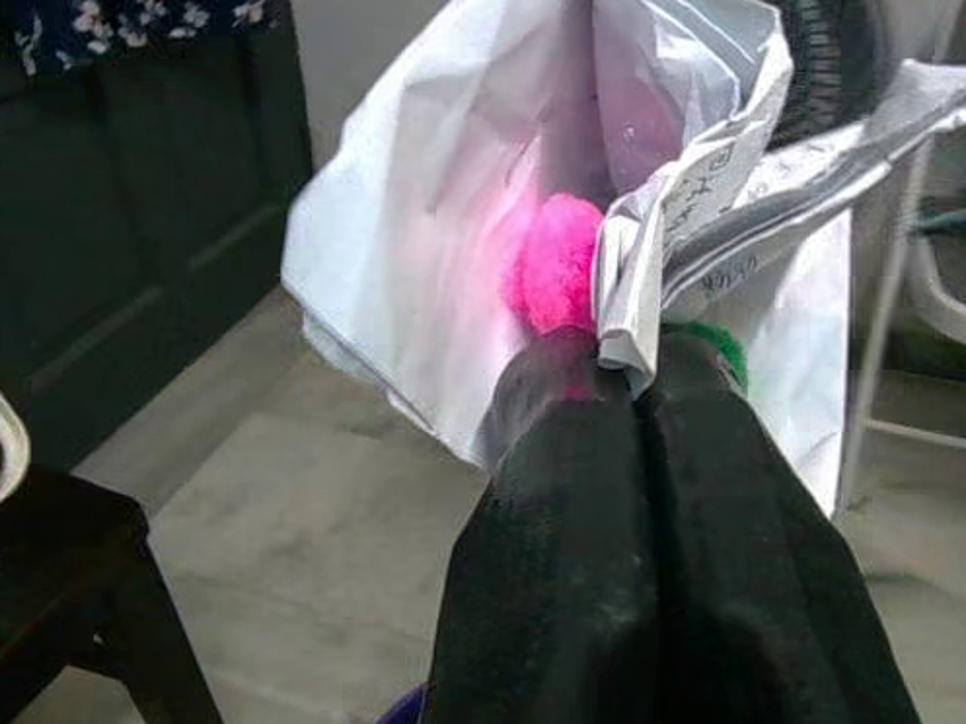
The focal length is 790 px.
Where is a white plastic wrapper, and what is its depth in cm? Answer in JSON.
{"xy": [593, 71], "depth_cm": 12.9}
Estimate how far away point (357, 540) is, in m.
1.007
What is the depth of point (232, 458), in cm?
111.0
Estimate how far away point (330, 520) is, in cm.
103.0
